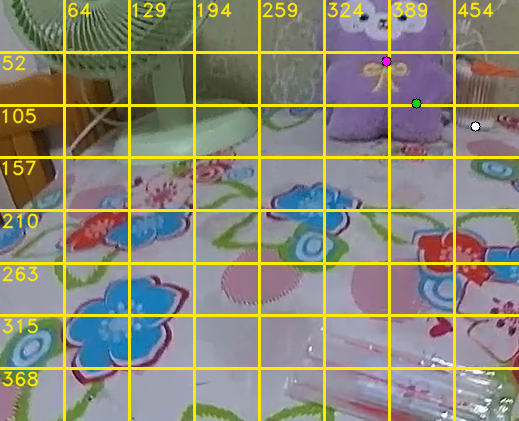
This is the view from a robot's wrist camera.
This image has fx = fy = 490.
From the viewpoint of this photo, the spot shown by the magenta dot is 478 mm away.
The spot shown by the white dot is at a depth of 530 mm.
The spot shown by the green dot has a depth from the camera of 478 mm.
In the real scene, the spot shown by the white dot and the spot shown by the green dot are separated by 102 mm, point to point.
